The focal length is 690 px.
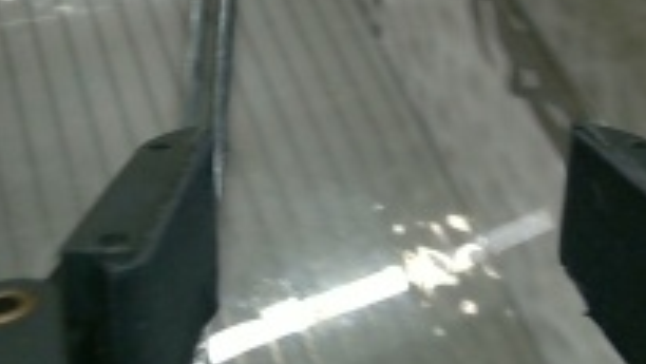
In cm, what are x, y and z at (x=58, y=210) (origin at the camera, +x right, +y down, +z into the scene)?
(-7.9, 0.8, 20.8)

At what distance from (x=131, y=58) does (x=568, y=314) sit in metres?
0.171

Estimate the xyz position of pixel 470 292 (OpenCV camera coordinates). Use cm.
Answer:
(4.7, 3.5, 22.3)

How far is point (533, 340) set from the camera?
0.723ft

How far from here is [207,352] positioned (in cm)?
19.9

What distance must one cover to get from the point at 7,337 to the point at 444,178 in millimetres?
191

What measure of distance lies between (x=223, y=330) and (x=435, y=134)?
0.098m

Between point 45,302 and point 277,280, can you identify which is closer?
point 45,302

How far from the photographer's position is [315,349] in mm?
205

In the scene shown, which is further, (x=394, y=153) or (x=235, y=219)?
(x=394, y=153)

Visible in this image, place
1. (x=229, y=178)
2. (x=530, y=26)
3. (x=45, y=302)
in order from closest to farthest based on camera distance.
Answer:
1. (x=45, y=302)
2. (x=530, y=26)
3. (x=229, y=178)

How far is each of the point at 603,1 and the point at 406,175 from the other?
0.280ft

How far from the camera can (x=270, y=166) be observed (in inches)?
9.01

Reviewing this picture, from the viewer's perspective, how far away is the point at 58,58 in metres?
0.232

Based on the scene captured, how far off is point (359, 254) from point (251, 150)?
0.050m

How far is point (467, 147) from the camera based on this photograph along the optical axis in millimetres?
224

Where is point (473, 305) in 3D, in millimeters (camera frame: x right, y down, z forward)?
(48, 39, 221)

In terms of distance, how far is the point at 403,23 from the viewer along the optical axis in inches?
9.42

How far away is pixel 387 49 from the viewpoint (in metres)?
0.256

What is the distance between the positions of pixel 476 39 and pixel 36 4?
6.04 inches

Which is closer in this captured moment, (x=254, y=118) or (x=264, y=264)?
(x=264, y=264)

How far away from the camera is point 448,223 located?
0.762ft

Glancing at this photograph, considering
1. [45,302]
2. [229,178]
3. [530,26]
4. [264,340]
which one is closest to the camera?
[45,302]
